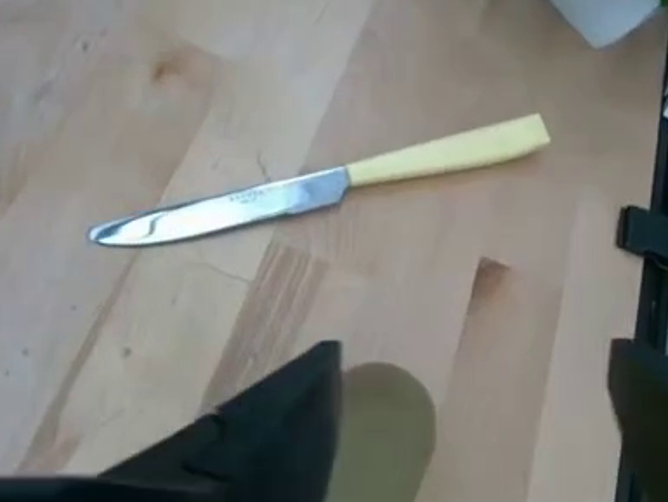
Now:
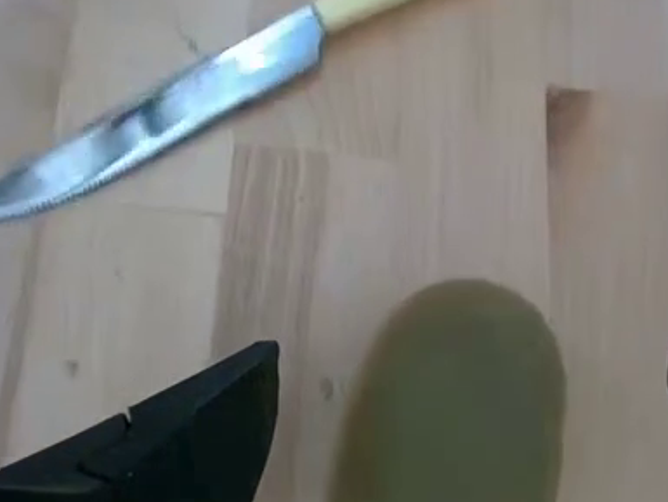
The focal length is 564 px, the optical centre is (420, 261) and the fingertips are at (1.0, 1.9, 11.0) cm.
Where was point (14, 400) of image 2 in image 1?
[84, 363]
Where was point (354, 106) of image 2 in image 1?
[353, 236]
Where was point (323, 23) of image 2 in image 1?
[350, 179]
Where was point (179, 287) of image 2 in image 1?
[209, 321]
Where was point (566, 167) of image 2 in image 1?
[480, 315]
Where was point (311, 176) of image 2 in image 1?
[313, 273]
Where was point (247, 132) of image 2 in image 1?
[281, 234]
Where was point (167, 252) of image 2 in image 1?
[208, 296]
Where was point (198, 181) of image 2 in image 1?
[241, 256]
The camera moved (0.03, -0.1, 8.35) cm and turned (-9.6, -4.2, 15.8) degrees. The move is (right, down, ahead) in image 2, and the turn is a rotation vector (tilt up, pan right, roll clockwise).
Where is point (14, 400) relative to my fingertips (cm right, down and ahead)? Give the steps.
Same point in image 1: (84, 363)
Lens distortion: small
With the camera's turn undone = (84, 363) rotated by (9.6, 4.2, -15.8) degrees = (170, 343)
Disparity in x = 170 − 14 = 156 px
Pixels from centre = 170 − 420 = -250 px
Depth = (focal length × move right − pixels from centre × move ahead) ÷ disparity = (564 × 0.03 − (-250) × 8.35) ÷ 156 = (16.92 − (-2087.5)) ÷ 156 = 2104.42 ÷ 156 = 13.5 cm
Right of the camera ≈ -9.9 cm
Down from the camera ≈ 3.4 cm
From the fingertips = (right, down, depth) − fingertips = (-9.9, 3.4, 13.5) − (1.0, 1.9, 11.0) = (-10.9, 1.5, 2.5) cm
Would closing now pinch that exact spot? no
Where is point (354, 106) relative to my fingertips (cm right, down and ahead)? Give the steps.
Same point in image 1: (353, 236)
Lens distortion: small
With the camera's turn undone = (353, 236) rotated by (9.6, 4.2, -15.8) degrees = (376, 155)
Disparity in y = 155 − 106 = 49 px
Pixels from centre = 155 − 261 = -106 px
Depth = (focal length × move down − pixels from centre × move ahead) ÷ disparity = (564 × (-0.1) − (-106) × 8.35) ÷ 49 = (-56.4 − (-885.1)) ÷ 49 = 828.7 ÷ 49 = 16.9 cm
Right of the camera = (x − centre x) × depth ÷ focal length = (354 − 420) × 16.9 ÷ 564 = -2.0 cm
Down from the camera = (y − centre y) × depth ÷ focal length = (106 − 261) × 16.9 ÷ 564 = -4.6 cm
From the fingertips = (right, down, depth) − fingertips = (-2.0, -4.6, 16.9) − (1.0, 1.9, 11.0) = (-3.0, -6.5, 5.9) cm
Would closing now pinch that exact spot? no
